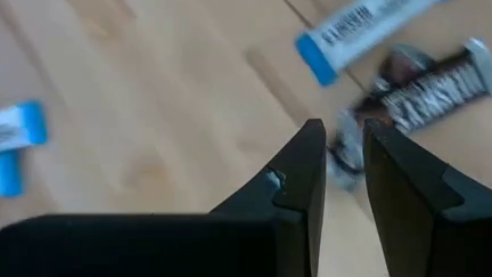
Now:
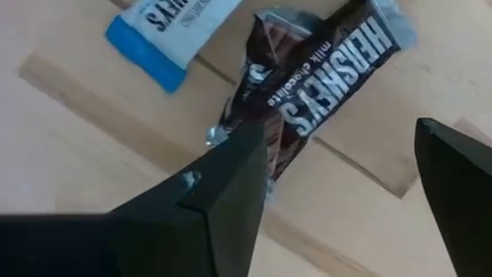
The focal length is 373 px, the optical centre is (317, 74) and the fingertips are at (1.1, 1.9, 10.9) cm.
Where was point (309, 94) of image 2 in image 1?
[413, 106]
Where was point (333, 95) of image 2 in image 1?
[429, 111]
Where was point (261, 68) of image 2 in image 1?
[385, 83]
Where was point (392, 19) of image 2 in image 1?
[487, 71]
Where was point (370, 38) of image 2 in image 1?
[466, 80]
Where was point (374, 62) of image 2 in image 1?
[465, 97]
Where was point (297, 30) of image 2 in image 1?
[415, 63]
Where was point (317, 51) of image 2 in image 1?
[424, 80]
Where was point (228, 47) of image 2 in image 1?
[368, 65]
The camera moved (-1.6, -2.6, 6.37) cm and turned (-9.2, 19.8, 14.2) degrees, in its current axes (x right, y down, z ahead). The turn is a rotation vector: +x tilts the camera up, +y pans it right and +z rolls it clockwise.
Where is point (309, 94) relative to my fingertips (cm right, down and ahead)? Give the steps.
Same point in image 1: (413, 106)
Lens distortion: small
With the camera's turn undone = (413, 106) rotated by (9.2, -19.8, -14.2) degrees = (280, 38)
Shift in y = 38 − 94 = -56 px
Pixels from centre = 38 − 74 = -36 px
Depth = (focal length × move down − pixels from centre × move ahead) / shift = (373 × (-2.6) − (-36) × 6.37) / (-56) = (-969.8 − (-229.32)) / (-56) = -740.48 / (-56) = 13.2 cm
Right of the camera = (x − centre x) × depth / focal length = (309 − 317) × 13.2 / 373 = -0.3 cm
Down from the camera = (y − centre y) × depth / focal length = (94 − 74) × 13.2 / 373 = 0.7 cm
From the fingertips = (right, down, depth) − fingertips = (-0.3, 0.7, 13.2) − (1.1, 1.9, 10.9) = (-1.4, -1.2, 2.3) cm
Between the fingers? no
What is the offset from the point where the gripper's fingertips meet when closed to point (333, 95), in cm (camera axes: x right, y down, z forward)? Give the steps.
Same point in image 1: (429, 111)
Lens distortion: small
With the camera's turn undone = (429, 111) rotated by (9.2, -19.8, -14.2) degrees = (296, 39)
Shift in y = 39 − 95 = -56 px
Pixels from centre = 39 − 74 = -35 px
Depth = (focal length × move down − pixels from centre × move ahead) / shift = (373 × (-2.6) − (-35) × 6.37) / (-56) = (-969.8 − (-222.95)) / (-56) = -746.85 / (-56) = 13.3 cm
Right of the camera = (x − centre x) × depth / focal length = (333 − 317) × 13.3 / 373 = 0.6 cm
Down from the camera = (y − centre y) × depth / focal length = (95 − 74) × 13.3 / 373 = 0.7 cm
From the fingertips = (right, down, depth) − fingertips = (0.6, 0.7, 13.3) − (1.1, 1.9, 10.9) = (-0.5, -1.2, 2.4) cm
Between the fingers? no
